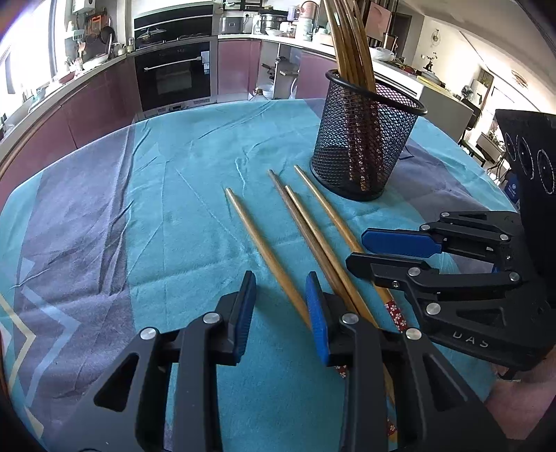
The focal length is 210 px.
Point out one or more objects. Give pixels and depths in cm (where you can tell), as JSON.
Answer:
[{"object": "teal tablecloth", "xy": [181, 194], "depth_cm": 16.3}, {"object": "mesh holder", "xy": [365, 146]}]

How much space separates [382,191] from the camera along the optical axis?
192 mm

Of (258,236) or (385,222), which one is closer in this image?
(258,236)

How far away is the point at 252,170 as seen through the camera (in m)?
0.191

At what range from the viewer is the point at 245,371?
0.306 ft

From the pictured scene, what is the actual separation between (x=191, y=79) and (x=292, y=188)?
7.233ft

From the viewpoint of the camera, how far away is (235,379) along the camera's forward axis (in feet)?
0.293

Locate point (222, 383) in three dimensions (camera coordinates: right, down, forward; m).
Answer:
(-0.030, 0.084, 0.087)

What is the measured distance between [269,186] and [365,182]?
0.083 metres

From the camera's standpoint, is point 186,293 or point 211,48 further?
point 211,48

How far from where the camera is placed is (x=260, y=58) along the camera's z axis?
153.3 centimetres

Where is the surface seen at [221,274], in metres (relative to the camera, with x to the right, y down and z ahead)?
(-0.037, 0.031, 0.128)

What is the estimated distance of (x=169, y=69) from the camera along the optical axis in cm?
142.9

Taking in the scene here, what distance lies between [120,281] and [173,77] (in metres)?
2.239

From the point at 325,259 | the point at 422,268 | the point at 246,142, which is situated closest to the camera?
the point at 422,268

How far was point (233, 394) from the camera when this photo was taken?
83mm

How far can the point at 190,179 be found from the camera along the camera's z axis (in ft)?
0.575

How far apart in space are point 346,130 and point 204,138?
0.509ft
